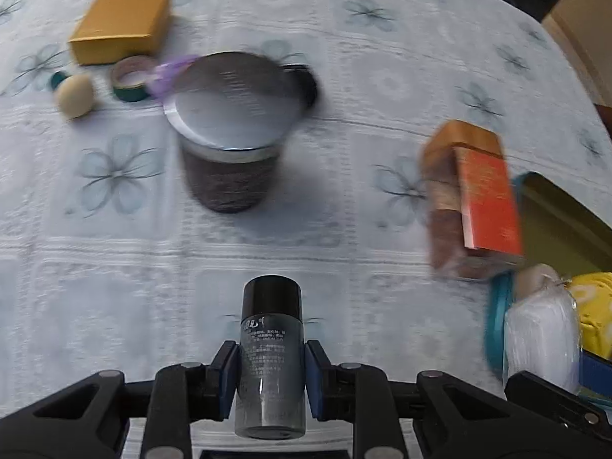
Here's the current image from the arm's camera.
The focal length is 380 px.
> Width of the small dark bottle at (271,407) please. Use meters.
0.023 meters
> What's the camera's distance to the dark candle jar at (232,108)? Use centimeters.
19.8 centimeters
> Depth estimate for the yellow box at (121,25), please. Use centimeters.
28.0 centimeters
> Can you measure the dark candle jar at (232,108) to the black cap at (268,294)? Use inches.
4.4 inches
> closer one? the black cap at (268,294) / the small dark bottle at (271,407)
the small dark bottle
